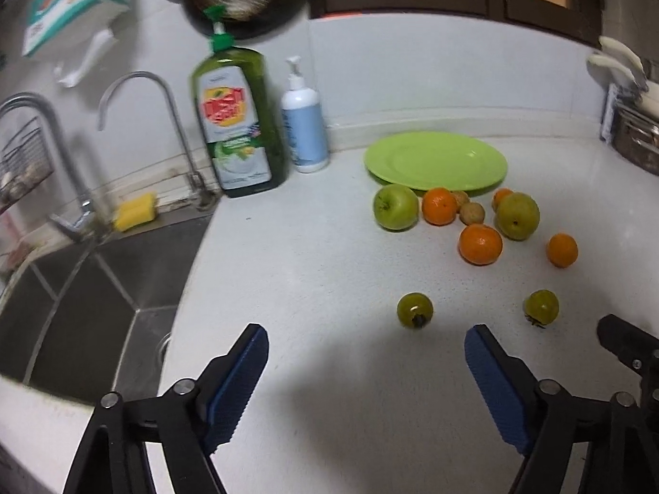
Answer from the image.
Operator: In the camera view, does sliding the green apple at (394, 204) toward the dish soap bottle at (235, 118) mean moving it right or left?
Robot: Left
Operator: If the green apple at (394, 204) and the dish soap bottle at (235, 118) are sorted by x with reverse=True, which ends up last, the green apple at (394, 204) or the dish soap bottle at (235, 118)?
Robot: The dish soap bottle
